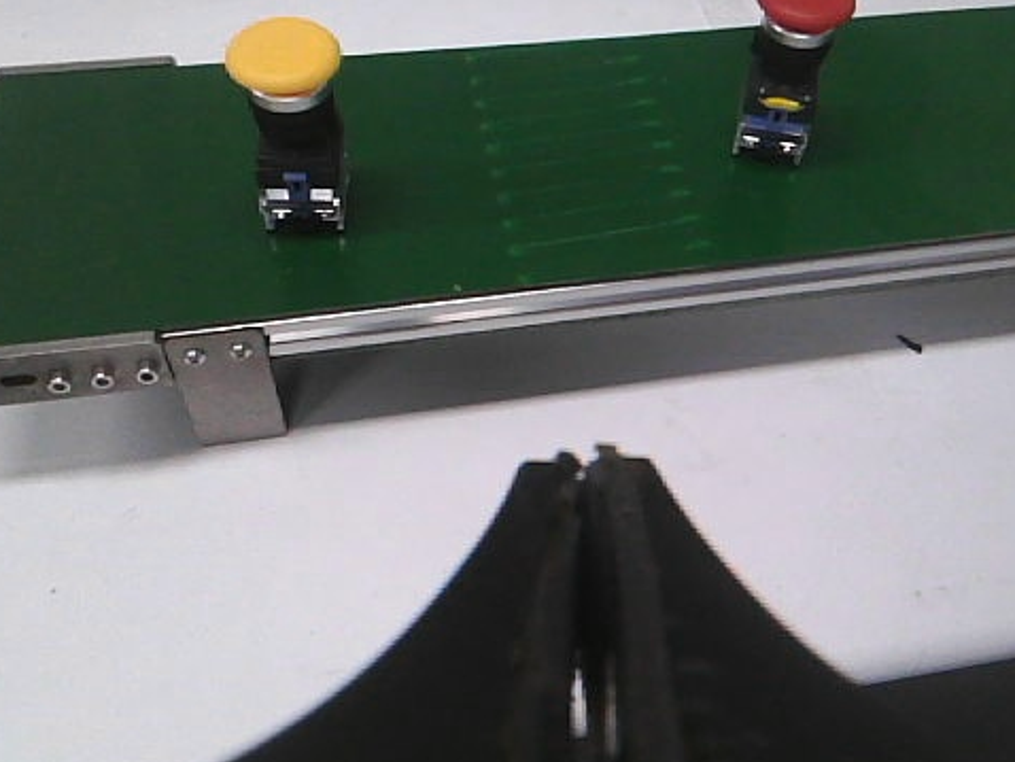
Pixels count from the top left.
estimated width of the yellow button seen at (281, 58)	1.4 inches.
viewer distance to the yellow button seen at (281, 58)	13.6 inches.
